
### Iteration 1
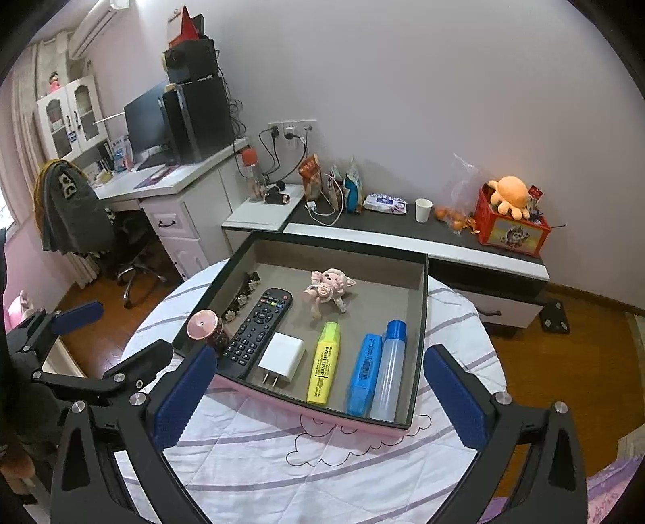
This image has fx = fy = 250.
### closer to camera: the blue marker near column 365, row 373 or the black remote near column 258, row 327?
That would be the blue marker.


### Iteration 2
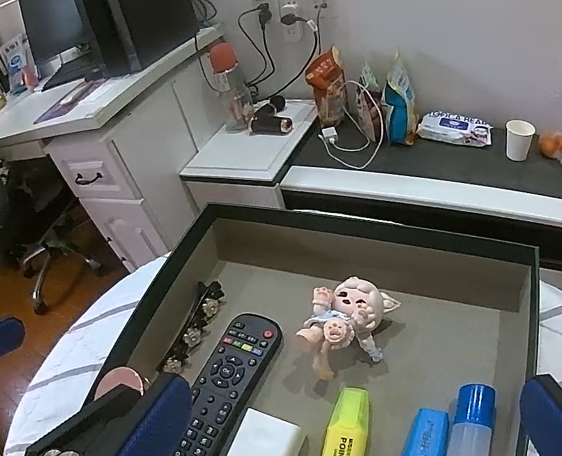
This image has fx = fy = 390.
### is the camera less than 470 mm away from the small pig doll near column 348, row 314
yes

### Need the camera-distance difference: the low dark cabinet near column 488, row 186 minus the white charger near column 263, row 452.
Around 582 mm deeper.

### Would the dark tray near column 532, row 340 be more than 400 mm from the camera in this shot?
no

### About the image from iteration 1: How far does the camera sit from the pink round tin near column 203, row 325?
Roughly 277 mm.

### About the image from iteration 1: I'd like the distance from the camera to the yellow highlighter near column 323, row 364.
271 mm from the camera.

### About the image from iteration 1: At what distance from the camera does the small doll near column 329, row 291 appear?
Its depth is about 301 mm.

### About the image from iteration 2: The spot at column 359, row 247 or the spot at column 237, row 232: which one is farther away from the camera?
I'd go with the spot at column 237, row 232.

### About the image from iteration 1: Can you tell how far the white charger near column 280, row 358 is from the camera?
It's roughly 271 mm from the lens.

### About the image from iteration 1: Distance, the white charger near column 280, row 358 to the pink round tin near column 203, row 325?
The distance is about 102 mm.

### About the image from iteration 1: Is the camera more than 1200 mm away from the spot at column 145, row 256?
yes

